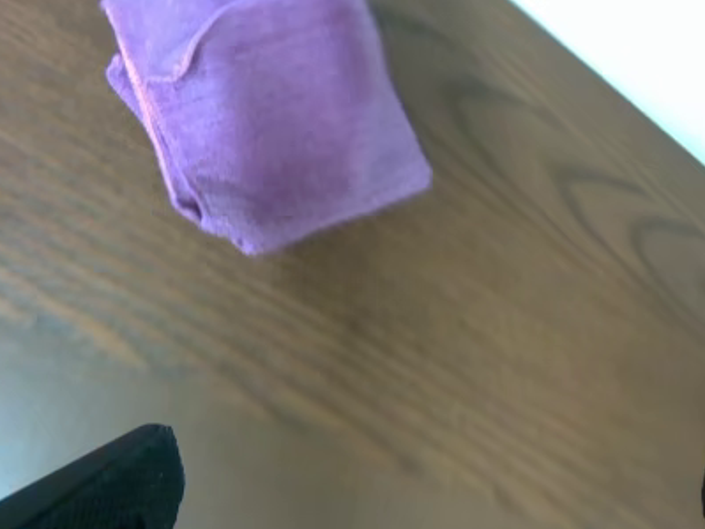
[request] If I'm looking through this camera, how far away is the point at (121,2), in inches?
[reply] Looks like 12.2 inches.
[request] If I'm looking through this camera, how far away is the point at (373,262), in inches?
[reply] Looks like 14.7 inches.
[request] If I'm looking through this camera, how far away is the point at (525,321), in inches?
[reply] Looks like 16.3 inches.
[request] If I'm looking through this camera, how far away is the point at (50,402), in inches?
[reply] Looks like 12.2 inches.
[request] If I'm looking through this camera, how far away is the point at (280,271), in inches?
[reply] Looks like 13.9 inches.
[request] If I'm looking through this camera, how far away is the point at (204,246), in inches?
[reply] Looks like 13.3 inches.
